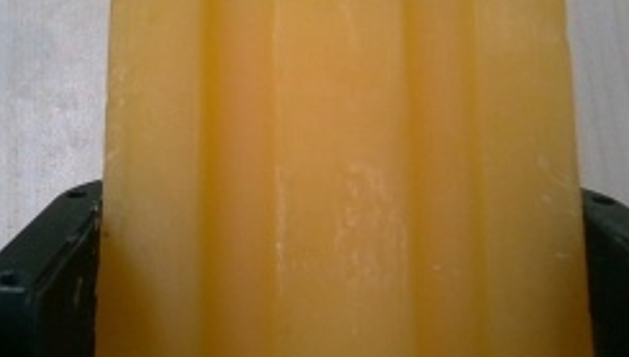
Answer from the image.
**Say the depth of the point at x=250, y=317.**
roughly 7.5 cm

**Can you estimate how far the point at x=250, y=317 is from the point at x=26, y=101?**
roughly 12.9 cm

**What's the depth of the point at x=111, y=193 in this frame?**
roughly 7.8 cm

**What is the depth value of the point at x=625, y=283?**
roughly 7.5 cm

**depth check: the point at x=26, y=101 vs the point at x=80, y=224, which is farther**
the point at x=26, y=101

